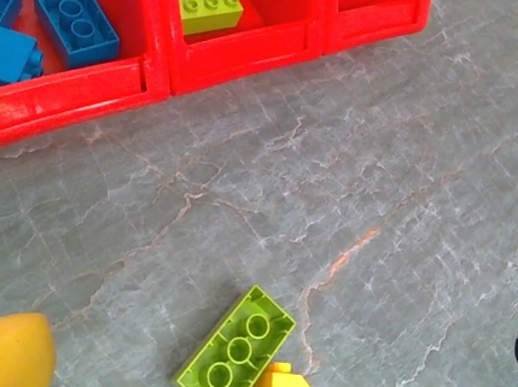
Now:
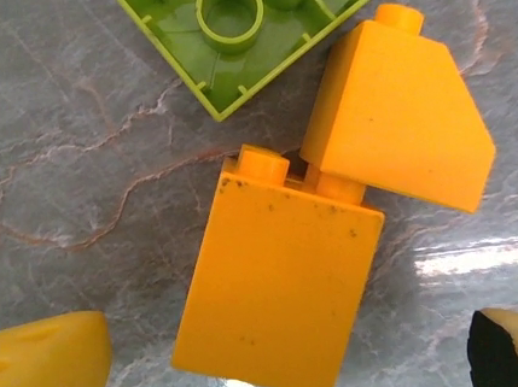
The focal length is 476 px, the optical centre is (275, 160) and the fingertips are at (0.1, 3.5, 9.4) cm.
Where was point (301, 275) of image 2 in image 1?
out of view
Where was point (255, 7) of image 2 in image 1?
[228, 373]
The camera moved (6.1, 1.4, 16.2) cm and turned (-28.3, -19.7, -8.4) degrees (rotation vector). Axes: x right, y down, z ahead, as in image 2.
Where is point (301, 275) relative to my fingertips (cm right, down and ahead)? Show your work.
Match in image 1: out of view, so can't triangulate
Depth by eye ≈ 8.7 cm
Right of the camera = (x - centre x) * depth / focal length = (301 - 275) * 8.7 / 476 = 0.5 cm
Down from the camera = (y - centre y) * depth / focal length = (275 - 160) * 8.7 / 476 = 2.1 cm
From the fingertips = (right, down, depth) - fingertips = (0.5, 2.1, 8.7) - (0.1, 3.5, 9.4) = (0.4, -1.4, -0.7) cm
Would closing now pinch that exact spot? maybe
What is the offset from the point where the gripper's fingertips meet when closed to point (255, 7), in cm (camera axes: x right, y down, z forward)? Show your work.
Match in image 1: (228, 373)
Lens distortion: small
Corrected for the turn = (228, 373) rotated by (28.3, 19.7, 8.4) degrees = (382, 129)
Disparity in x = 382 - 255 = 127 px
Pixels from centre = 382 - 275 = 107 px
Depth = (focal length * move right - pixels from centre * move ahead) / disparity = (476 * 6.1 - 107 * 16.2) / 127 = (2903.6 - 1733.4) / 127 = 1170.2 / 127 = 9.2 cm
Right of the camera = (x - centre x) * depth / focal length = (255 - 275) * 9.2 / 476 = -0.4 cm
Down from the camera = (y - centre y) * depth / focal length = (7 - 160) * 9.2 / 476 = -3.0 cm
From the fingertips = (right, down, depth) - fingertips = (-0.4, -3.0, 9.2) - (0.1, 3.5, 9.4) = (-0.5, -6.5, -0.2) cm
Would closing now pinch that exact spot? no
